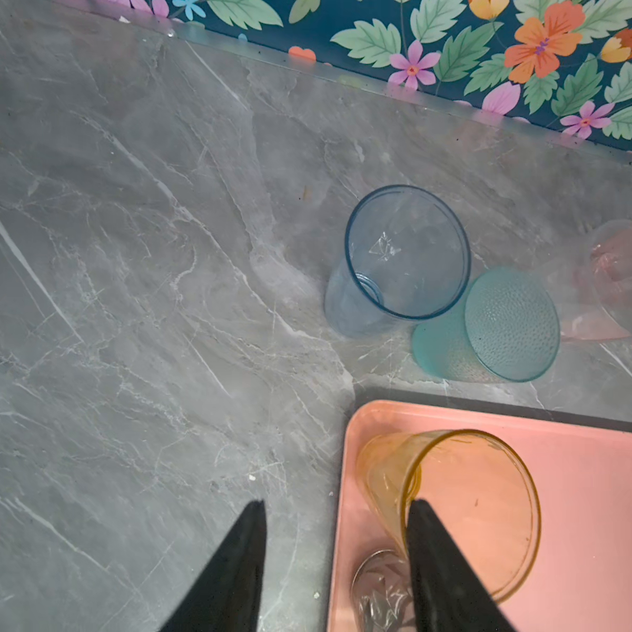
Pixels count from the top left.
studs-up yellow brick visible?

Nope

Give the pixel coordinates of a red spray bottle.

Red spray bottle not visible

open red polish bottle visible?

Nope

